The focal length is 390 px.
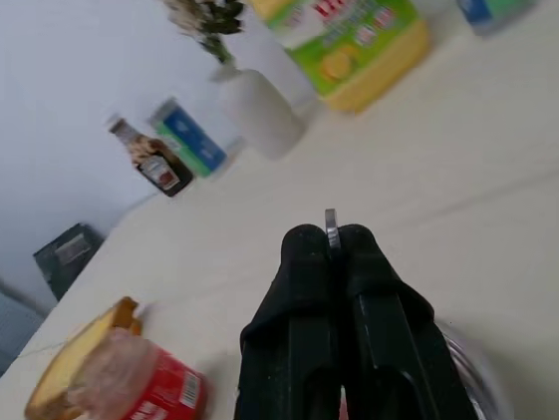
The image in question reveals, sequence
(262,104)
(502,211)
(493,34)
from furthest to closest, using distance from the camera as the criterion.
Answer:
1. (262,104)
2. (493,34)
3. (502,211)

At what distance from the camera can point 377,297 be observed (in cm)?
6.7

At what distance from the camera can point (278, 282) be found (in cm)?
7.5

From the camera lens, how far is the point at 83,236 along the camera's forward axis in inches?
41.10

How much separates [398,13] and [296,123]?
185 mm

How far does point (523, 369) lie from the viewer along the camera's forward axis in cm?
16.4

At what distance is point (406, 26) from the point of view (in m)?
0.440

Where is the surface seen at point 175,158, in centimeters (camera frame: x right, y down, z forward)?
(-19.8, -9.9, 75.7)

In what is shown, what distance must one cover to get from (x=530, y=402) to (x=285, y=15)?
1.273 ft

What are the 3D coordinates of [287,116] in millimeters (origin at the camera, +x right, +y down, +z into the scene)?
(11, -127, 534)

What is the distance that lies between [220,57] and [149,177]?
337 millimetres

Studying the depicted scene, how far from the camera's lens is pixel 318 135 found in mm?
516

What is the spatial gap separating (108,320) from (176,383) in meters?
0.225

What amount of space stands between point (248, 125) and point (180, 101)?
0.862 ft

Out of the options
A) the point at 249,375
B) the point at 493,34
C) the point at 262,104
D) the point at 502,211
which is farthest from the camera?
the point at 262,104

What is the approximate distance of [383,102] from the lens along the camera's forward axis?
45.7 cm

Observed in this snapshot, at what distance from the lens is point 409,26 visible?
441 mm

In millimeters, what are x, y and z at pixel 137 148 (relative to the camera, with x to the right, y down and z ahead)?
(-262, -114, 729)

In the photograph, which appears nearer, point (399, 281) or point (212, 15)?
point (399, 281)

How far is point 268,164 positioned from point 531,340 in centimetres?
43.4

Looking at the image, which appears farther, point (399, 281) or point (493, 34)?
point (493, 34)

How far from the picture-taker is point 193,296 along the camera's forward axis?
0.426m

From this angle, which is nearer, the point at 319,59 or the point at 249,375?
the point at 249,375
